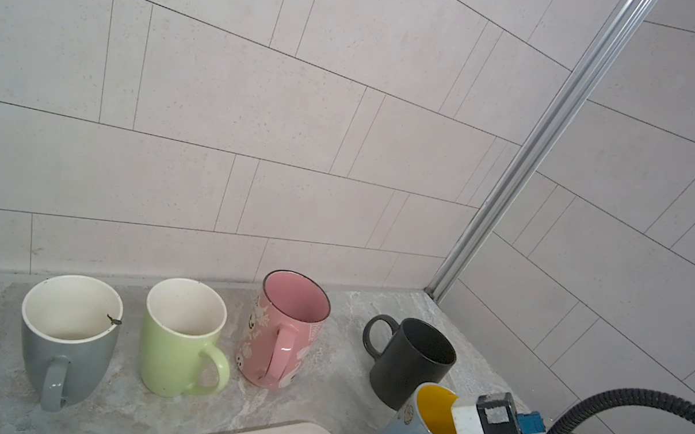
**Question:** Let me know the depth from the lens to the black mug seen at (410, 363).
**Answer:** 51.8cm

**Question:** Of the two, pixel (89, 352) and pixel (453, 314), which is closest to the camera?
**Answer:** Pixel (89, 352)

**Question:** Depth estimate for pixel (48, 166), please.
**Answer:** 40.6cm

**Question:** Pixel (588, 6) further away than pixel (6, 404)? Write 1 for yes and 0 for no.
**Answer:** 1

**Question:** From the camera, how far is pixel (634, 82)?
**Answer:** 74.3cm

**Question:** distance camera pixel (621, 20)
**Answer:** 75.1cm

